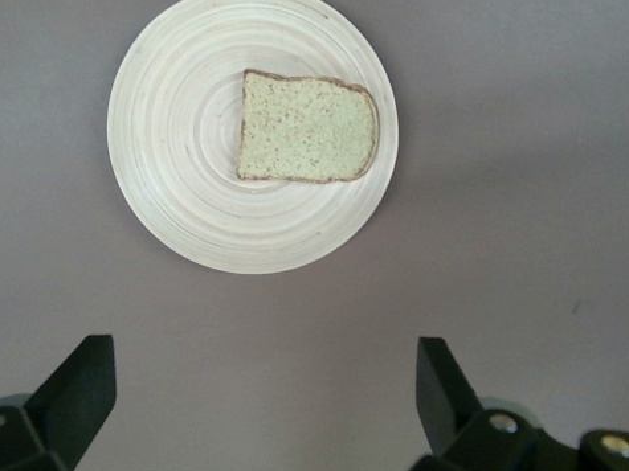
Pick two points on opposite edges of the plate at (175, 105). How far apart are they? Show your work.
Real size: about 30.1 cm
Opposite edges: (123, 193), (380, 64)
Size in pixels = sqrt((380 - 123)^2 + (193 - 64)^2) = 288 px
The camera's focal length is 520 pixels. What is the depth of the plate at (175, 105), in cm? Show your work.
Depth = focal length * real size / size in pixels = 520 * 30.1 / 288 = 54.3 cm
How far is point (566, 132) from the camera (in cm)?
58.8
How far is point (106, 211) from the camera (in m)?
0.585
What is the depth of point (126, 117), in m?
0.534
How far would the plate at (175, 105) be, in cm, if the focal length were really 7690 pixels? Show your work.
Depth = focal length * real size / size in pixels = 7690 * 30.1 / 288 = 803.7 cm
